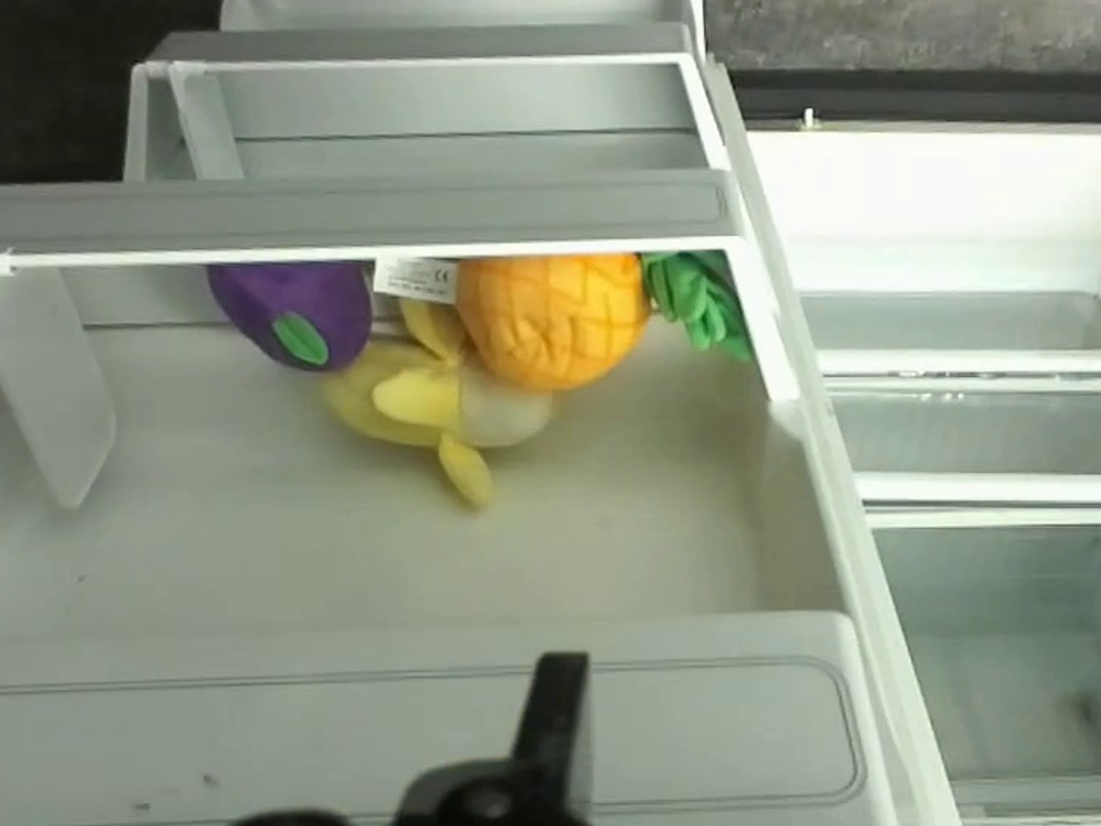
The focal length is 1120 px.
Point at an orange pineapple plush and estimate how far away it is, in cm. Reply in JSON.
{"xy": [552, 318], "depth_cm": 52.8}
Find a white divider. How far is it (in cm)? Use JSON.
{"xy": [41, 379], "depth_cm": 55.1}
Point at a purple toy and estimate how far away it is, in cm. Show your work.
Position in the image: (301, 311)
Edges: (227, 319), (373, 315)
Apparent size = sqrt((373 - 227)^2 + (319 - 315)^2) = 146 px
Physical size ≈ 7.1 cm
Depth = focal length * physical size / apparent size = 1120 * 7.1 / 146 = 54.5 cm
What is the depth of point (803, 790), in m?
0.273
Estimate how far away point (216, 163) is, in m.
0.810
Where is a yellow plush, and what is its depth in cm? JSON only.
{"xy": [438, 394], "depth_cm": 58.7}
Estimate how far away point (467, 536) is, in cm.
60.9
